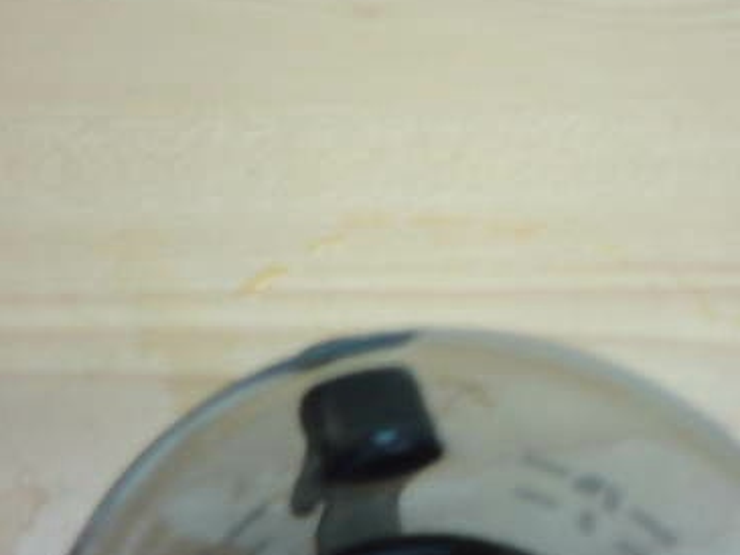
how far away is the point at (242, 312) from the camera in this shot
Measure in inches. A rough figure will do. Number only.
7
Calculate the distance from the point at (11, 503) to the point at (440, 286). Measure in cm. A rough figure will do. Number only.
8
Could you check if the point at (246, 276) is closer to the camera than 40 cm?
Yes
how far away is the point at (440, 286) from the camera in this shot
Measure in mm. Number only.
177
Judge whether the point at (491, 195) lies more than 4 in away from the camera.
Yes
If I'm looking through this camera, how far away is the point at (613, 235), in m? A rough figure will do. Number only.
0.19
